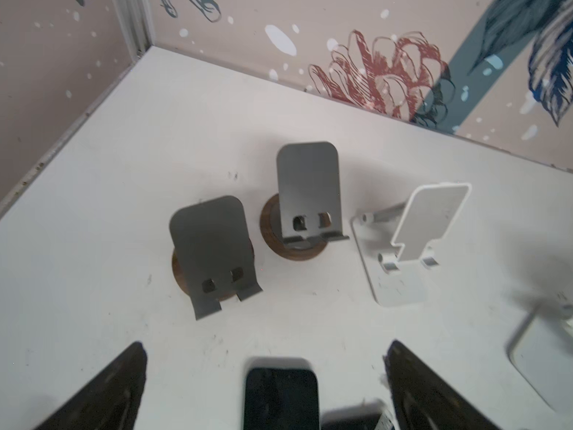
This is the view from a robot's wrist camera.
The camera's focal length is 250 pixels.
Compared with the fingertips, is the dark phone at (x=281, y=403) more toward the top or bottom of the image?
bottom
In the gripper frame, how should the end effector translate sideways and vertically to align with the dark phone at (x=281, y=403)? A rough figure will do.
2 centimeters to the right, 17 centimeters down
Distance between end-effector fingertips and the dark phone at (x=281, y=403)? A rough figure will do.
18 centimeters
